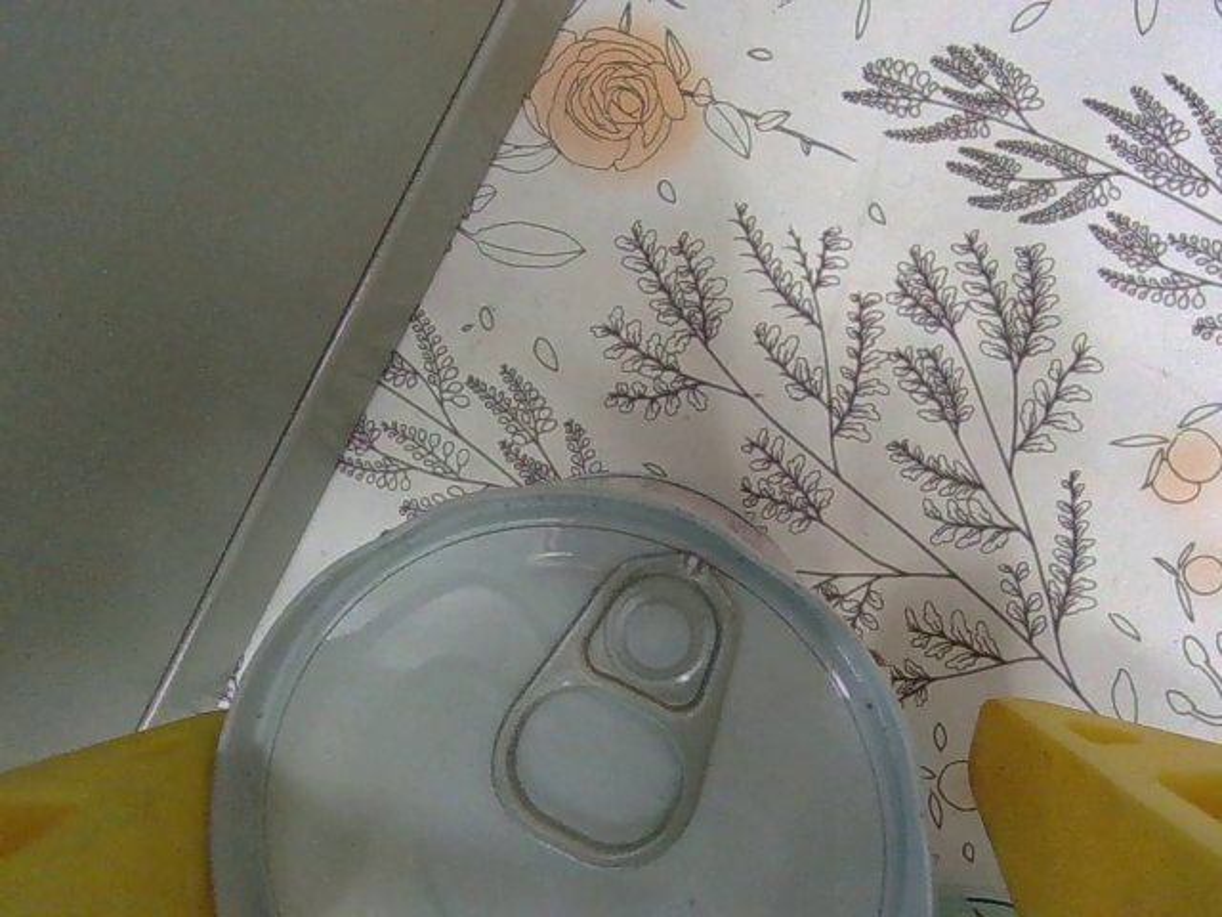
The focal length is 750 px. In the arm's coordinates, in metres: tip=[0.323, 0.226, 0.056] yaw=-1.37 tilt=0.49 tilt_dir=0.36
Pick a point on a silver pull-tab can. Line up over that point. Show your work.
Silver pull-tab can: at (573, 726)
Spot straight below the gripper: (626, 742)
Error right in the picture ≈ -0.004 m
Error up in the picture ≈ 0.008 m
Picture right, in the arm's axes = (cos(yaw), sin(yaw)) = (cos(-1.37), sin(-1.37)) = (0.199, -0.980)
Picture up, in the arm's axes = (-sin(yaw), cos(yaw)) = (0.980, 0.199)
Move = error right × picture right + error up × picture up = -0.004 × (0.199, -0.980) + 0.008 × (0.980, 0.199) = (0.007, 0.006) m
New position = tip + move = (0.323, 0.226) + (0.007, 0.006) = (0.330, 0.232) m
Length of the move = √(0.007² + 0.006²) = 0.009 m
Already lined up (within 0.02 m)? 0.009 < 0.02, so yes
